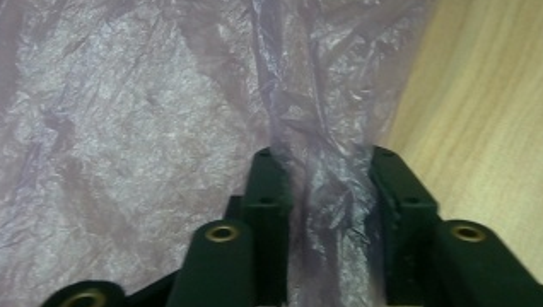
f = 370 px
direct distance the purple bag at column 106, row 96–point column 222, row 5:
5 cm.
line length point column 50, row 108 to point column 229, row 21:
6 cm.
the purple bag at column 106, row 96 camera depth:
12 cm.
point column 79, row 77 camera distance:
13 cm.
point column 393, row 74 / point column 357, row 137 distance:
3 cm.
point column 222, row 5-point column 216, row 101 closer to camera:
Point column 216, row 101.
